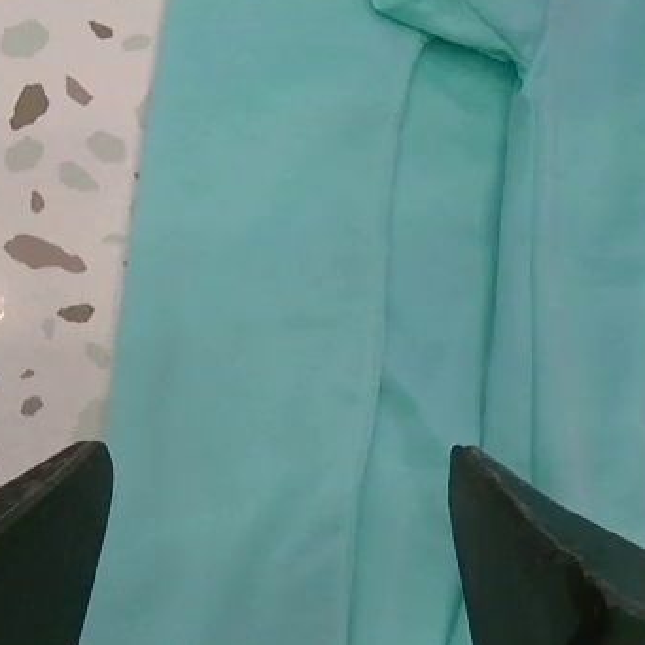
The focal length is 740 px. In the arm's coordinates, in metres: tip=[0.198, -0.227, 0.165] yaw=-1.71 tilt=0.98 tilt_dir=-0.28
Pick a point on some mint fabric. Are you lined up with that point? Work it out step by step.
Mint fabric: pixel (401, 241)
Spot straight below the gripper: (213, 449)
Gap right in the picture ≈ 0.078 m
Gap up in the picture ≈ 0.089 m
Picture right, in the arm's axes = (cos(yaw), sin(yaw)) = (cos(-1.71), sin(-1.71)) = (-0.139, -0.990)
Picture up, in the arm's axes = (-sin(yaw), cos(yaw)) = (0.990, -0.139)
Move = gap right · picture right + gap up · picture up = 0.078 · (-0.139, -0.990) + 0.089 · (0.990, -0.139) = (0.077, -0.090) m
New position = tip + move = (0.198, -0.227) + (0.077, -0.090) = (0.275, -0.317) m
Length of the move = √(0.077² + (-0.090)²) = 0.118 m
Lined up (within 0.02 m)? 0.118 ≥ 0.02, so no
